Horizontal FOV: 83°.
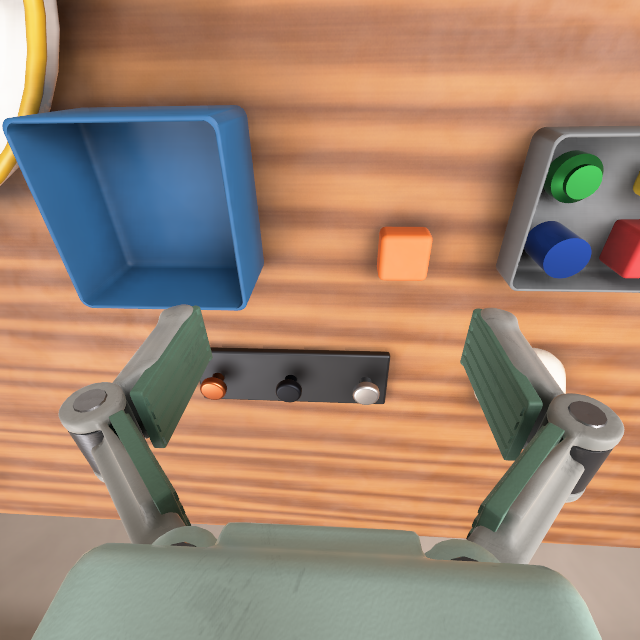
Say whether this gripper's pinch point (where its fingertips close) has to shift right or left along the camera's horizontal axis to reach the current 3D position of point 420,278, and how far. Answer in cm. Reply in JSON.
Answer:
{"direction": "right", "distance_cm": 9.8}

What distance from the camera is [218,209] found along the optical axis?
37.0 centimetres

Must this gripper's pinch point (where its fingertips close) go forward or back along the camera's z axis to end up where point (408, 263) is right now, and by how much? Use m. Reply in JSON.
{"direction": "forward", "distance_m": 0.227}

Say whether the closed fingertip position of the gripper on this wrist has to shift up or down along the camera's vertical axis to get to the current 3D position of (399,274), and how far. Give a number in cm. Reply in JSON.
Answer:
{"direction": "up", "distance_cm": 5.1}

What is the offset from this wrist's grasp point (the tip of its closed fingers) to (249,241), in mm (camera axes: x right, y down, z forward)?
(-71, -78, 202)

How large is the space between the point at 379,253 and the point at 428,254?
48 mm

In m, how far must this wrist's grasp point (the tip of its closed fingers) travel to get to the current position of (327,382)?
0.363

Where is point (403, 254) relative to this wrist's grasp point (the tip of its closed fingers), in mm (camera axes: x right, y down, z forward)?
(77, -69, 222)

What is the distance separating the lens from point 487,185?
1.139ft

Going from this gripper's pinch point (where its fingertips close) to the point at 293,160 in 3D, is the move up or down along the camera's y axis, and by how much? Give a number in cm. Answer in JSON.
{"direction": "up", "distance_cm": 15.6}

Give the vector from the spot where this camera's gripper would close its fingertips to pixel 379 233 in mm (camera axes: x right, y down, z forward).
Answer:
(56, -93, 236)

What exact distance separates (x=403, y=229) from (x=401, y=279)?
5.0cm

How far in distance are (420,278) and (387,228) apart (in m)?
0.061

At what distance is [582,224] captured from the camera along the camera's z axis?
0.358 meters

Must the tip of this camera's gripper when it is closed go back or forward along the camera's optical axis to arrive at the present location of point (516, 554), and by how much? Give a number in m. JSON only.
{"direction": "back", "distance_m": 0.068}

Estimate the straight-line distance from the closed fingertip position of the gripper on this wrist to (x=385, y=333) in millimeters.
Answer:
326

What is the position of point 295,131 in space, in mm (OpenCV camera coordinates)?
(-22, -172, 331)

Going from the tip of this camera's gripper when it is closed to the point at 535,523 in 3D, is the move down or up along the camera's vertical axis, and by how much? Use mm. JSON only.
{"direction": "down", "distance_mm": 36}

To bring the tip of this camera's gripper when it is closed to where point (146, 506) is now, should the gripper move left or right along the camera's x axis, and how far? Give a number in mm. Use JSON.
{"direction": "left", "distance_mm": 40}

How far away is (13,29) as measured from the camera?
29.4 cm
